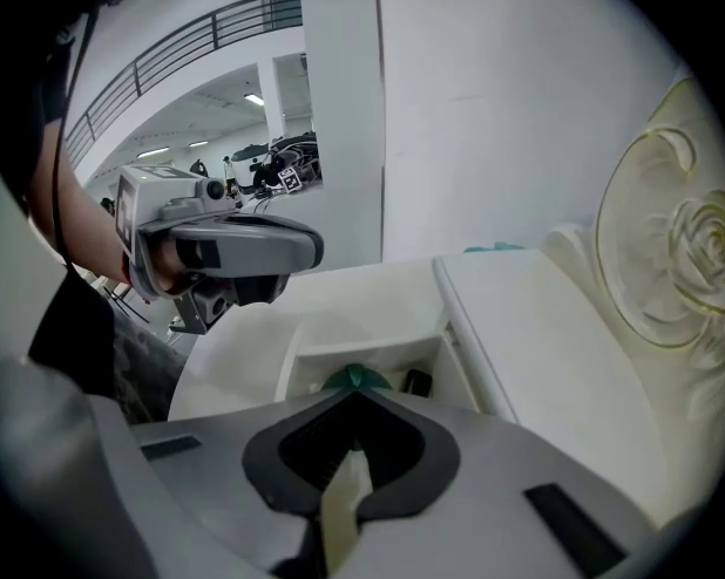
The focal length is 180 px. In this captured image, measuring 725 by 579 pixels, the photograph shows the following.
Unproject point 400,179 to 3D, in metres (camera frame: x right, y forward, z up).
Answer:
(0.126, 0.533, 0.363)

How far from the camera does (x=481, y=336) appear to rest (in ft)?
0.260

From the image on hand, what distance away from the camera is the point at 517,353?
70mm

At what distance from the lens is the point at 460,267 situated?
0.119 metres

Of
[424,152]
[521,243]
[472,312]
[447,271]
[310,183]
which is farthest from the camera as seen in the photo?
[310,183]

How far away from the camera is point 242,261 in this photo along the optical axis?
0.097 metres

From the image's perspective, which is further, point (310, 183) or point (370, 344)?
point (310, 183)

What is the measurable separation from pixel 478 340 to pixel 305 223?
788 millimetres

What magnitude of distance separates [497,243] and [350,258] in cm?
72.8

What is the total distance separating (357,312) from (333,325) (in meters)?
0.032

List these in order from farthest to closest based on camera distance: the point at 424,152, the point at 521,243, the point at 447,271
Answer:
1. the point at 424,152
2. the point at 521,243
3. the point at 447,271

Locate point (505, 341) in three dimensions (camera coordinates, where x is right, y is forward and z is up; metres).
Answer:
(0.074, 0.076, -0.026)

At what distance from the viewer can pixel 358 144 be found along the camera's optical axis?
56.9cm

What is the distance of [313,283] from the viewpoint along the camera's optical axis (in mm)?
256

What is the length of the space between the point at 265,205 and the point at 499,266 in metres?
0.798

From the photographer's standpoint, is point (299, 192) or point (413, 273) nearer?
point (413, 273)

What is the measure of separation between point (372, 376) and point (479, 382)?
0.068 metres

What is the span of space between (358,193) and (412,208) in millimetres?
309

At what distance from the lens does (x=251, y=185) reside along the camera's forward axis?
159.9cm

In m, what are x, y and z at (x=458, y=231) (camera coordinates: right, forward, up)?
(0.180, 0.306, 0.111)

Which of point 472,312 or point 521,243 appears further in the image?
point 521,243

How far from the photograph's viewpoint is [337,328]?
19.6 cm

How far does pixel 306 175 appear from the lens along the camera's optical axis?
0.682m
